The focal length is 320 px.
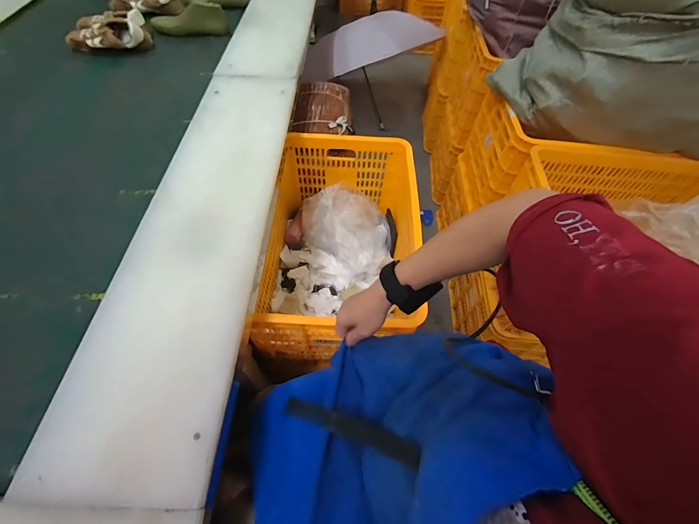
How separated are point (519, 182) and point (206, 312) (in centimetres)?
89.5

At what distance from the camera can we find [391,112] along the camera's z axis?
6.689 ft

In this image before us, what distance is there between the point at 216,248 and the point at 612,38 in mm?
971

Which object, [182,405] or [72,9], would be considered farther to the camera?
[72,9]

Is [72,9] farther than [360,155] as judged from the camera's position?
Yes

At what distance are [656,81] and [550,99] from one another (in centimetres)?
21.1

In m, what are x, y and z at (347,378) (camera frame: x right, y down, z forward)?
(-0.003, 0.170, 0.468)

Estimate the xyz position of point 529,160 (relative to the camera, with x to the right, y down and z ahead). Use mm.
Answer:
(493, -278, 878)

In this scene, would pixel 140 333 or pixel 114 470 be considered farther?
pixel 140 333

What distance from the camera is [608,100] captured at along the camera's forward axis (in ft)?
2.592

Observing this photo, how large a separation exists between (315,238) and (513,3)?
1108 mm

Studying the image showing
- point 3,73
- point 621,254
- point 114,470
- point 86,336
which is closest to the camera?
point 621,254

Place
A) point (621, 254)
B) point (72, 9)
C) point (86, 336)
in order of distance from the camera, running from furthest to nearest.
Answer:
point (72, 9) → point (86, 336) → point (621, 254)

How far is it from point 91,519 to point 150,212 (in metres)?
0.496

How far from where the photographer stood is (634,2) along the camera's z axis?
0.676 metres

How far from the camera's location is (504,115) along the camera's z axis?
0.993 metres

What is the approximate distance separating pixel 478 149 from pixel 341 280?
73.0 cm

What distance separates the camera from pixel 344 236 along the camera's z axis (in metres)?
1.030

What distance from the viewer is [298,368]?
951 millimetres

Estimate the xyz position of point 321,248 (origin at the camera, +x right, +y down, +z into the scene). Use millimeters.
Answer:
(-96, -46, 1080)

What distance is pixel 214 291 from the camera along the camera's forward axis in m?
0.558

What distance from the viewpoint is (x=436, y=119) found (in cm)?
179.7

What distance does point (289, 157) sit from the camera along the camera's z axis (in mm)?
1008
